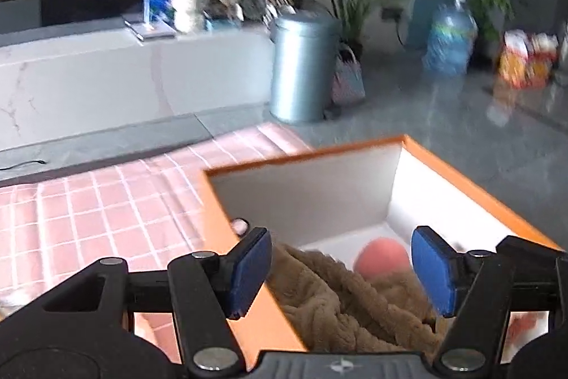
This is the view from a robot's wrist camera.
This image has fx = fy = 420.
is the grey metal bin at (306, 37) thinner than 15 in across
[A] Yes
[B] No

[A] Yes

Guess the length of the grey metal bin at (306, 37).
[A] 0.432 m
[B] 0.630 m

[A] 0.432 m

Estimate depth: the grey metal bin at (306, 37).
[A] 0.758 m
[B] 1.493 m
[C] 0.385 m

[B] 1.493 m

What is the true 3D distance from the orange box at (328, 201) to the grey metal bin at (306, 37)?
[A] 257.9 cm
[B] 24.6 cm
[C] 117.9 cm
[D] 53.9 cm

[C] 117.9 cm

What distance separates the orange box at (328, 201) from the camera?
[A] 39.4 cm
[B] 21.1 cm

[A] 39.4 cm

